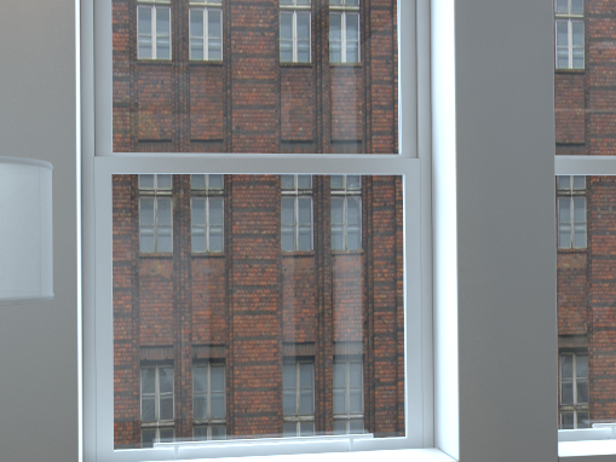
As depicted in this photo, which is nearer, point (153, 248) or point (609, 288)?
point (153, 248)

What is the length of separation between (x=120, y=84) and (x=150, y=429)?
135cm

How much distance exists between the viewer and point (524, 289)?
13.4ft

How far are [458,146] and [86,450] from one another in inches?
72.0

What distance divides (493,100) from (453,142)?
0.22 m

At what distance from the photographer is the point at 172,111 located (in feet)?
13.9

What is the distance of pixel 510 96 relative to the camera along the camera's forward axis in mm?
4076

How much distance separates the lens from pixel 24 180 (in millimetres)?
2733

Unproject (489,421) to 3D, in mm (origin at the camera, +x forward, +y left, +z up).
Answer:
(4047, -688, -722)

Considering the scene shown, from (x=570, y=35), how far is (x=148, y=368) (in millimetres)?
2226

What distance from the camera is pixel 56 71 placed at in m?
3.80

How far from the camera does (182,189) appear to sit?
420 centimetres

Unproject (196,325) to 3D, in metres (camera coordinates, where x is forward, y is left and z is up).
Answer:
(4.21, 0.43, -0.37)

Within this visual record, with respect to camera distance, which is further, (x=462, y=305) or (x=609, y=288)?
(x=609, y=288)

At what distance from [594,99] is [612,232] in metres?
0.57

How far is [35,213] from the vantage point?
2778 millimetres

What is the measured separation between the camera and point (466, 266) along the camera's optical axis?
4.04 metres

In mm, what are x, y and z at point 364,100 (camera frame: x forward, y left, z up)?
(4364, -232, 530)

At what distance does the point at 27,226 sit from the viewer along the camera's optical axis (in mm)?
2739

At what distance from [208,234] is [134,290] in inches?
14.1
